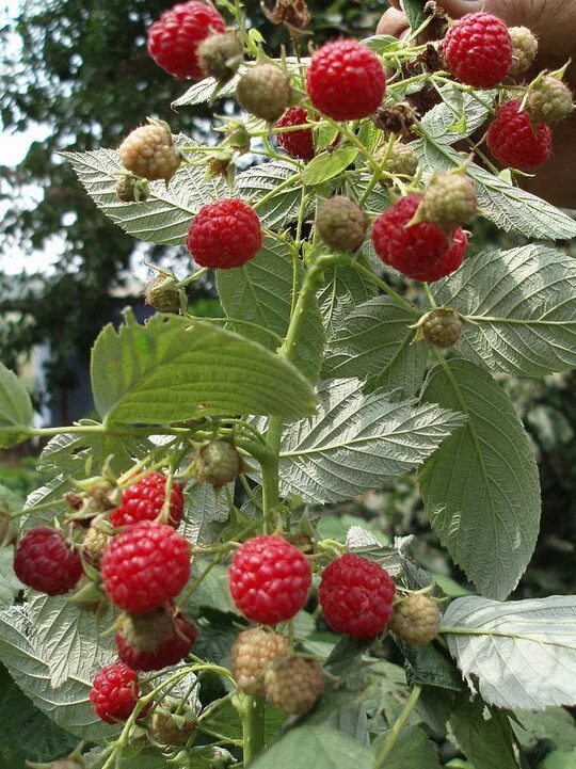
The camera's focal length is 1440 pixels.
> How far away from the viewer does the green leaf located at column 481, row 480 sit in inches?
It's 15.6 in away.
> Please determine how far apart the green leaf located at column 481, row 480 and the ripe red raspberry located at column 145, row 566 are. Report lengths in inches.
Close to 5.0 in.
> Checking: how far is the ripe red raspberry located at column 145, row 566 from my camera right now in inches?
11.9 in or so.
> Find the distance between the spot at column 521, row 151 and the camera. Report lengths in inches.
It's 14.7 in away.
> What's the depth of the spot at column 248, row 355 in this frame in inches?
Roughly 12.0 in.
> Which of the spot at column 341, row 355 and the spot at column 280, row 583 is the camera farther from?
The spot at column 341, row 355 is more distant.
